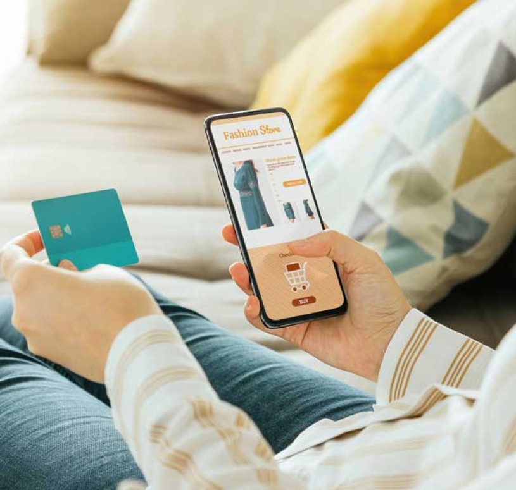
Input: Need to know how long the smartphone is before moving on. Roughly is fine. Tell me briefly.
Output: Around 17cm, longest side.
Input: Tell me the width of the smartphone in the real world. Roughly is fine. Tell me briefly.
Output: Somewhere near 7cm.
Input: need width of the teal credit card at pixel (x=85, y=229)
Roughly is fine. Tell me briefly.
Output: 7cm, roughly.
